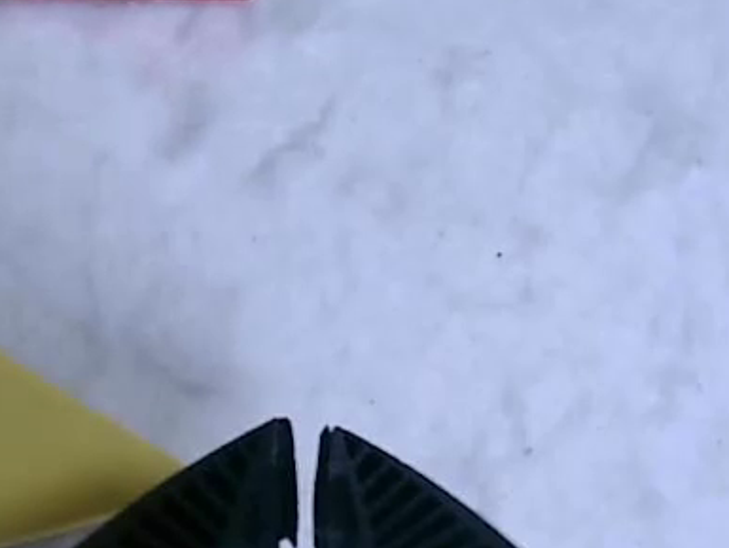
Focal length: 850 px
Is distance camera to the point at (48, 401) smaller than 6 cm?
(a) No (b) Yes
(a)
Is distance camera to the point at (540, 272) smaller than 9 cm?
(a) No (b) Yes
(a)
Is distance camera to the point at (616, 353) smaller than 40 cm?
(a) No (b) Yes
(b)
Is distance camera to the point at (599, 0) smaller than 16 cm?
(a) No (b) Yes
(a)
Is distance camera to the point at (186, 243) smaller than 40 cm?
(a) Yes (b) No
(a)
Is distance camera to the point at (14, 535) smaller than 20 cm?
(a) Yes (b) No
(a)
